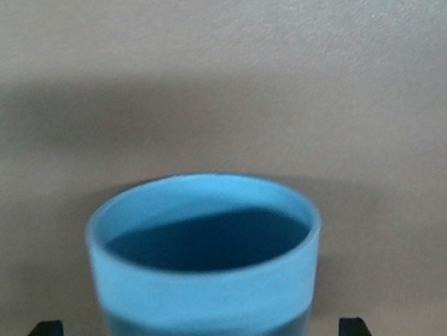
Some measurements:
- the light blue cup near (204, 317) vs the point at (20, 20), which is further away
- The point at (20, 20)
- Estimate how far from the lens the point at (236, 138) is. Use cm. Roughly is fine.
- About 19 centimetres
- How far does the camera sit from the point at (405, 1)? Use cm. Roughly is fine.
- About 18 centimetres
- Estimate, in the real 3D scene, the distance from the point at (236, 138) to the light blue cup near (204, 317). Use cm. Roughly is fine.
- About 7 centimetres
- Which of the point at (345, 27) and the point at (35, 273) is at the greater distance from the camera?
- The point at (35, 273)
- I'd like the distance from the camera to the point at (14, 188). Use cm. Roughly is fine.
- About 20 centimetres
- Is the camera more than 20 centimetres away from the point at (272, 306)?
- No
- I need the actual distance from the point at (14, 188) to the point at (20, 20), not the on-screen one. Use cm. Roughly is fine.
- About 7 centimetres
